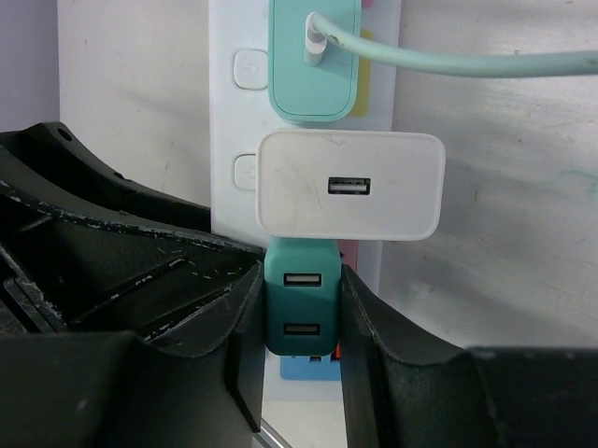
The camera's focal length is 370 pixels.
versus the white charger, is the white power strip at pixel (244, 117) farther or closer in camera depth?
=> Farther.
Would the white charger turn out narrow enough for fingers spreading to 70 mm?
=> Yep.
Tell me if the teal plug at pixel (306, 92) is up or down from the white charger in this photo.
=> Up.
